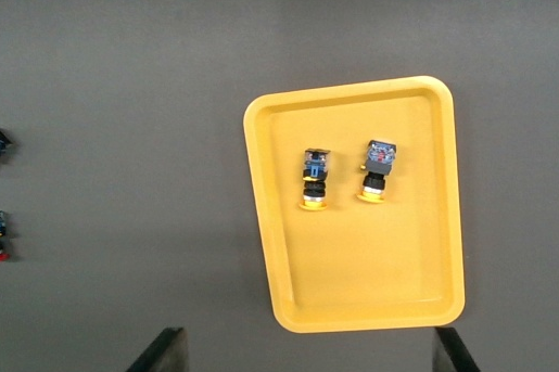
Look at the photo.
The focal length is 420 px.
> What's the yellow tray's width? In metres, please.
~0.264 metres.
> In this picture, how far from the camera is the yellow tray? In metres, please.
~0.597 metres.
